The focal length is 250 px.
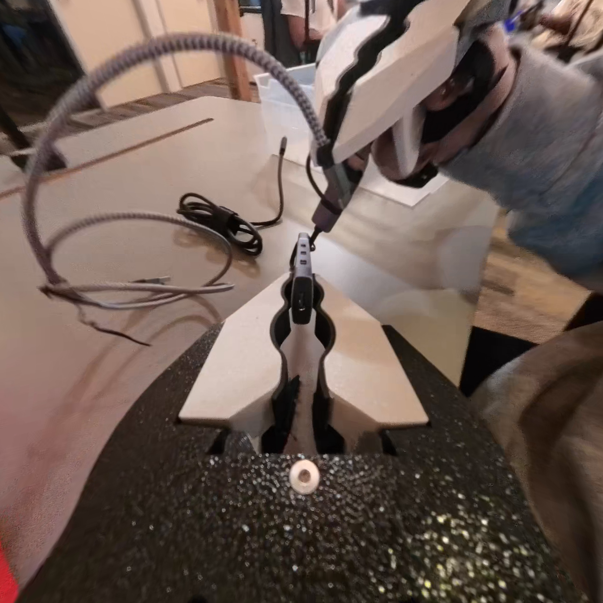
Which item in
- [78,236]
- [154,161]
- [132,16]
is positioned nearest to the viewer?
[78,236]

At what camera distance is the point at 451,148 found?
18.0cm

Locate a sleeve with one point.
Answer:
[538, 147]

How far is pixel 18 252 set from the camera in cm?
27.3

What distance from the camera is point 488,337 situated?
13.12 inches

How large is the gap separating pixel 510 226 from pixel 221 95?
444.2 cm

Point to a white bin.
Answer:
(287, 91)

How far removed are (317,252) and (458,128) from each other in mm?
148

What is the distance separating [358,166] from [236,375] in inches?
5.59

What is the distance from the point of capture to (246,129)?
523 millimetres

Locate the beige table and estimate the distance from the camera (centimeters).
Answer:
(147,182), 37.6 centimeters

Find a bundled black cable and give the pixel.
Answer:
[225,222]

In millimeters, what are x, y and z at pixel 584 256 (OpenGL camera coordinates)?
(236, 37, -210)

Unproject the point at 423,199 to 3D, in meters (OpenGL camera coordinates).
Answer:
(0.162, 0.136, -0.336)

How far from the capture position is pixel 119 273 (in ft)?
0.82

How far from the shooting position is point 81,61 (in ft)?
8.95

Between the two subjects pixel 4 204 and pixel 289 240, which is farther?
pixel 4 204

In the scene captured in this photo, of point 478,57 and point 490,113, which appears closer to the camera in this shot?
point 478,57

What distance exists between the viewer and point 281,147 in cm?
33.0

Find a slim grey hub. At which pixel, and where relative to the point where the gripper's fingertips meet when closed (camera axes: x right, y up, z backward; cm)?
(302, 261), offset (0.0, 0.5, 2.3)

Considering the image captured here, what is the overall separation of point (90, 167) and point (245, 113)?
1.180 ft

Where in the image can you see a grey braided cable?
(98, 72)

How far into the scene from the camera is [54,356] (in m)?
0.19
